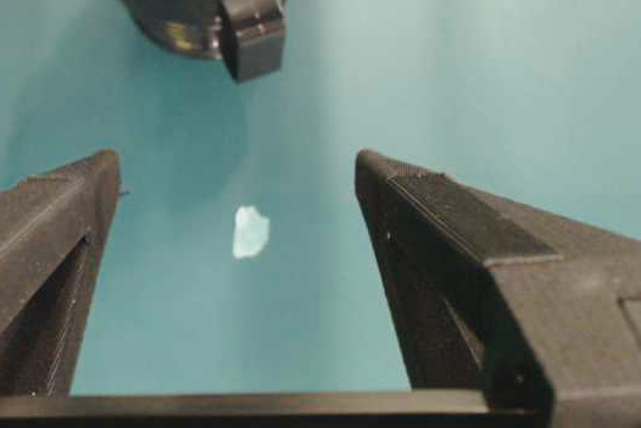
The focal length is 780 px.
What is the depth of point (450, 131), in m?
0.289
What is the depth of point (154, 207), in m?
0.276
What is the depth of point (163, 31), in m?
0.277
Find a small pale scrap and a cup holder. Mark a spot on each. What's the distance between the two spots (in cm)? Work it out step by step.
Small pale scrap: at (250, 231), depth ~ 27.3 cm
Cup holder: at (190, 7), depth ~ 25.2 cm
Gap across the image ~ 7.8 cm
Depth gap = 27.3 - 25.2 = 2.1 cm
Total distance = sqrt(gap across the image**2 + depth gap**2) = sqrt(7.8**2 + 2.1**2) = 8.1 cm
